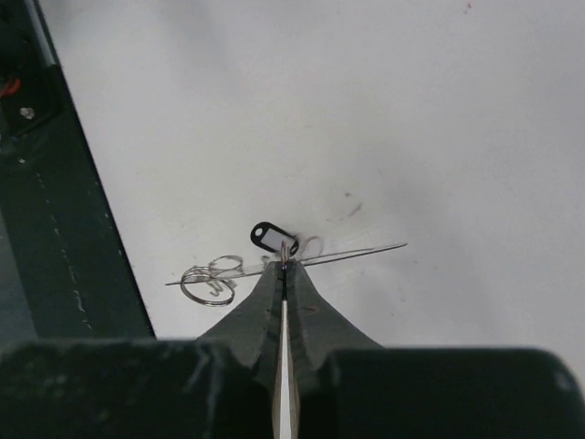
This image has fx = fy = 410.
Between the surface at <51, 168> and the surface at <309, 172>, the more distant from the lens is the surface at <51, 168>.
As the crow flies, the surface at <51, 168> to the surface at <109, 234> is 112 millimetres.
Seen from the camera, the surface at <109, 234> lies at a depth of 431 millimetres.
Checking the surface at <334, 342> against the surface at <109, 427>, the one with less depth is the surface at <109, 427>.
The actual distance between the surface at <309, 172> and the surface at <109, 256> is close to 230 millimetres.
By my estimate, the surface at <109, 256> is 428 millimetres from the camera.
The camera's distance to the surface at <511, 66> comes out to 362 millimetres.
